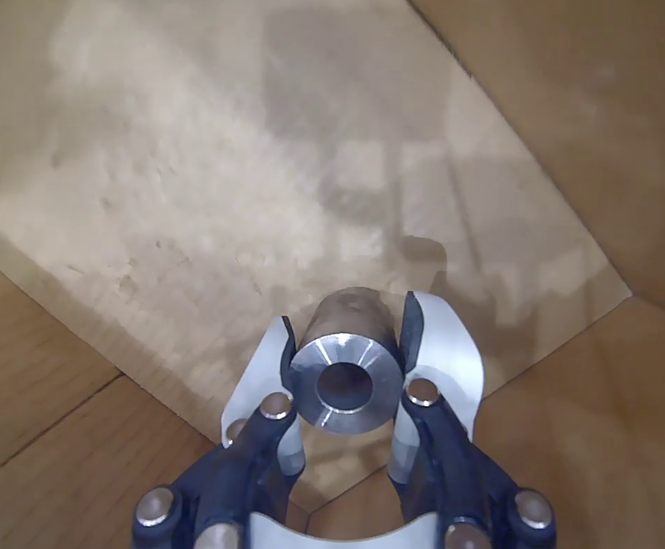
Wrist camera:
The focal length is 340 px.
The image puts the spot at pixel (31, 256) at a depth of 179 millimeters.
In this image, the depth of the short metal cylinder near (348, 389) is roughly 101 millimeters.
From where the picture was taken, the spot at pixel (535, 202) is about 132 millimeters away.
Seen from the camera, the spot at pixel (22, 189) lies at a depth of 169 millimeters.
